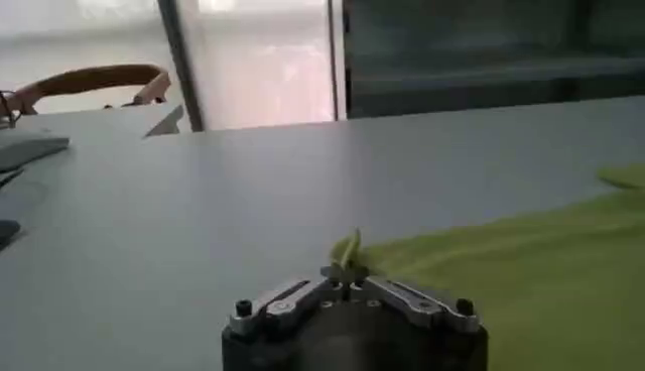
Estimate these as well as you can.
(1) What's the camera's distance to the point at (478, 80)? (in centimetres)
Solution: 98.1 cm
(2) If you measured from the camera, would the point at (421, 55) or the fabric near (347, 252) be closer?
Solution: The fabric near (347, 252)
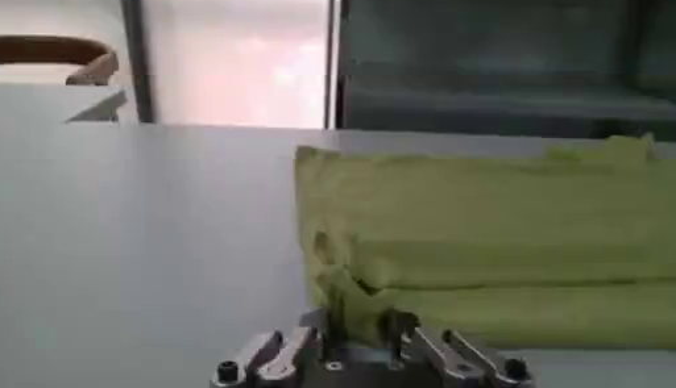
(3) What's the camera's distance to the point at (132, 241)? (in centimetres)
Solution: 28.4 cm
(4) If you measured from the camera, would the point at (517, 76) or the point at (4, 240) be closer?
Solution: The point at (4, 240)
